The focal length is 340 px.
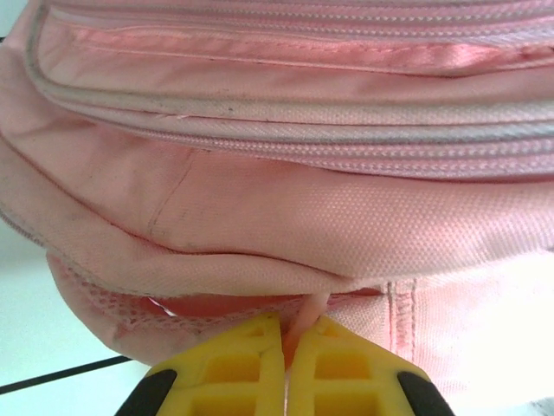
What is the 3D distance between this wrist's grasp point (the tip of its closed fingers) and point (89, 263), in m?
0.057

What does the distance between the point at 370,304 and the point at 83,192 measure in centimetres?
8.8

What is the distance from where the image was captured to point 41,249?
0.189m

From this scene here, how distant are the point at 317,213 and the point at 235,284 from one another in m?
0.027

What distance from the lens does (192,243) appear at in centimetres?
8.9

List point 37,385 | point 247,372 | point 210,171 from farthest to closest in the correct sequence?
point 37,385, point 210,171, point 247,372

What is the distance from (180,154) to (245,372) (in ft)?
0.196

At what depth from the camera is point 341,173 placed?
85 millimetres

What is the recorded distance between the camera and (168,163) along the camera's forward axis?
96 millimetres

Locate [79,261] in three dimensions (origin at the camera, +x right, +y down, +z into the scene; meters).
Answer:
(-0.056, 0.015, 0.097)

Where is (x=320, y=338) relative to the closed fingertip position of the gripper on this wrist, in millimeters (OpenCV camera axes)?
(9, -6, -18)

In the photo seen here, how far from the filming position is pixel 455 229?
0.074 meters

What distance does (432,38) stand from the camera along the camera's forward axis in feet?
0.273

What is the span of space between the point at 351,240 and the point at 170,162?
5.4 centimetres

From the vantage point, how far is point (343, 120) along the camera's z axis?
0.080 metres

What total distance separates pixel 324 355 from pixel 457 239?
38 mm

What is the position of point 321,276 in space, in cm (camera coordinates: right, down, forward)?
(1.1, 1.6, 8.2)

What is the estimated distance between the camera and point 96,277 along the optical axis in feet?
0.312

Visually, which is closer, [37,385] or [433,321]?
[433,321]

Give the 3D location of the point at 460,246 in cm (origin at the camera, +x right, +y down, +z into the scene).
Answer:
(4.0, 0.8, 7.4)

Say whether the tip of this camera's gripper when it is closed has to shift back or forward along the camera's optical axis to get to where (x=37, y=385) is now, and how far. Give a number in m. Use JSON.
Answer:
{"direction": "forward", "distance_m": 0.082}

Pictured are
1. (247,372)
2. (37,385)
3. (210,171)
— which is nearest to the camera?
(247,372)

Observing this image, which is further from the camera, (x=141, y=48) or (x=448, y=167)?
(x=141, y=48)

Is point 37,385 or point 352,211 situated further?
point 37,385

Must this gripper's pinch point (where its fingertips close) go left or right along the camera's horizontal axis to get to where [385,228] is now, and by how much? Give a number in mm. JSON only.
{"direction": "right", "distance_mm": 23}

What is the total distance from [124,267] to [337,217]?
0.059 metres

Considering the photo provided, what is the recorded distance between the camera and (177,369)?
0.065 meters
